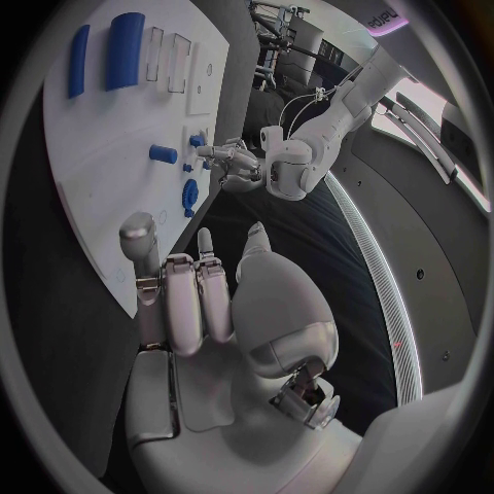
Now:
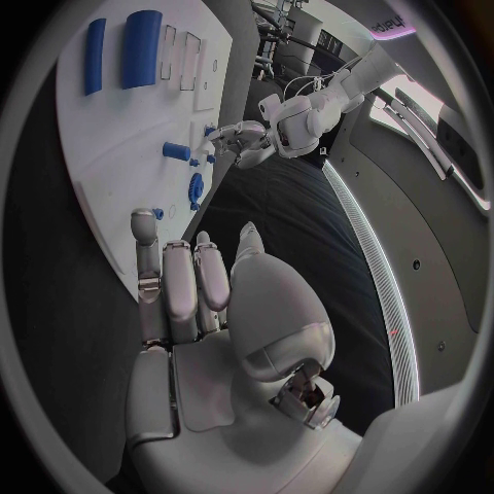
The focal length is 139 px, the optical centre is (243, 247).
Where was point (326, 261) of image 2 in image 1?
[328, 273]
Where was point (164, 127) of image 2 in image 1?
[152, 129]
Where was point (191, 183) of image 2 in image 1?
[185, 189]
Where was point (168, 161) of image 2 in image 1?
[156, 164]
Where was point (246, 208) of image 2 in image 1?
[246, 218]
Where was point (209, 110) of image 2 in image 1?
[204, 115]
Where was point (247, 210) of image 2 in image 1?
[247, 220]
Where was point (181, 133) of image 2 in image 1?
[172, 136]
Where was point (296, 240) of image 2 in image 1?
[298, 251]
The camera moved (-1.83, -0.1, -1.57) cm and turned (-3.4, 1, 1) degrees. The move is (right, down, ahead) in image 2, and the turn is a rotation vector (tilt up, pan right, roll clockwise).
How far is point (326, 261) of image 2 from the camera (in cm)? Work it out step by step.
In image 1: (328, 273)
Lens distortion: too large to triangulate
Depth ≈ 107.4 cm
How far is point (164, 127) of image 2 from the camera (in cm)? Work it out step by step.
In image 1: (152, 129)
Lens distortion: too large to triangulate
Depth ≈ 13.6 cm
